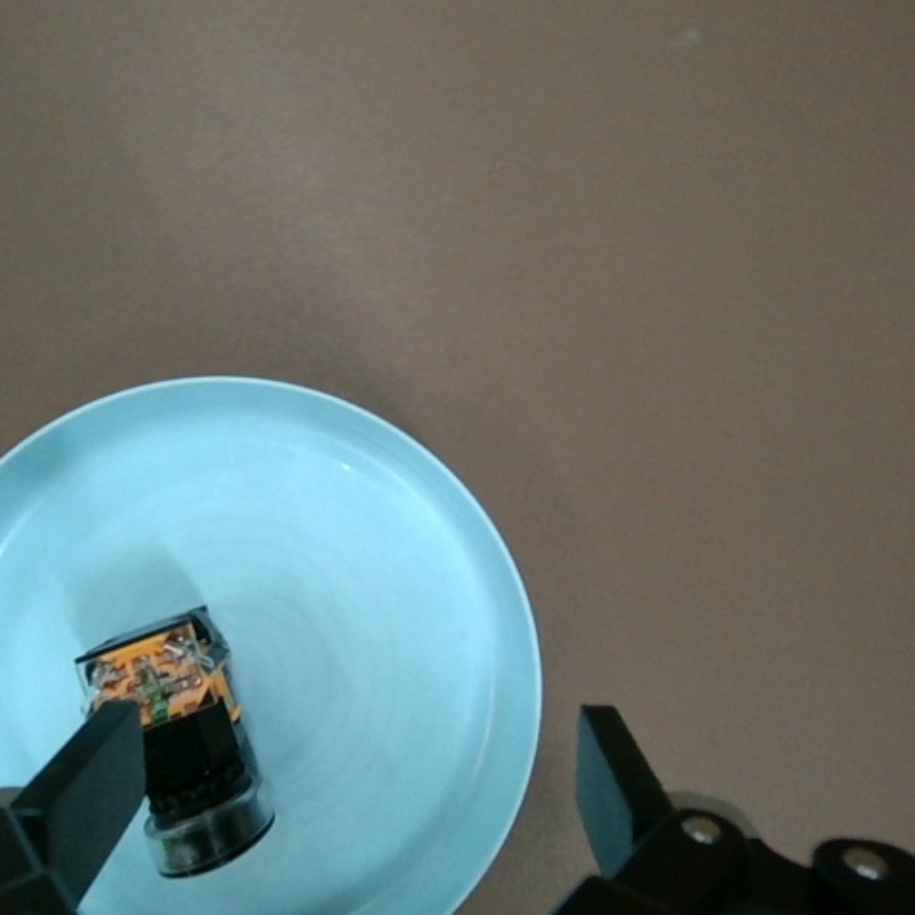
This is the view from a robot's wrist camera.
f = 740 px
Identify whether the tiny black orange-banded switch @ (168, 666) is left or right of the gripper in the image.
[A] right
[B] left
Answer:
B
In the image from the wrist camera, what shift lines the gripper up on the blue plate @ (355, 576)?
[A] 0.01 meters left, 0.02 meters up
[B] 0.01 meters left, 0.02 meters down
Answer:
A
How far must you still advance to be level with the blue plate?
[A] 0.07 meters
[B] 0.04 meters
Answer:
A
